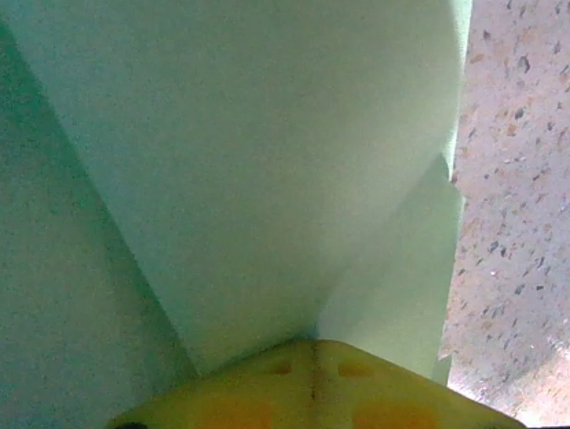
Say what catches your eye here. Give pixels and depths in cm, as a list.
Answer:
- paper plane (250, 92): 6.6 cm

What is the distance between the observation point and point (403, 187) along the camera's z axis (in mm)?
91

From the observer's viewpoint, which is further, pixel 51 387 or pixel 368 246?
pixel 368 246

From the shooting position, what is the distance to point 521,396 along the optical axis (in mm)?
175

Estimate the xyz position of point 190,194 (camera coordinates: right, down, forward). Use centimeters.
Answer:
(-1.2, -0.3, 6.7)

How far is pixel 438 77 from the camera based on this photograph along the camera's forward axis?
8.6cm

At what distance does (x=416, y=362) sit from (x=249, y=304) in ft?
0.182

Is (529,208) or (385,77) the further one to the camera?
(529,208)

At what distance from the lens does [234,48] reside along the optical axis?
6.2 centimetres

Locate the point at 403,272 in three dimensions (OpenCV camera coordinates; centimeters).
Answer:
(2.2, 1.1, 10.1)

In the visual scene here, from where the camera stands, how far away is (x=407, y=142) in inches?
3.43

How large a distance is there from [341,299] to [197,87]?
0.047 m

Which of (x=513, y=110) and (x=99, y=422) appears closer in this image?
(x=99, y=422)

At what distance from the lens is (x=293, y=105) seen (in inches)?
2.76

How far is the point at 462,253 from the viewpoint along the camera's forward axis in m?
0.114

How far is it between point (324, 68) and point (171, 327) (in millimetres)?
41

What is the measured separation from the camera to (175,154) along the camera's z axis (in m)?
0.063

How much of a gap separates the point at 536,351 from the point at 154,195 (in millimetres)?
146
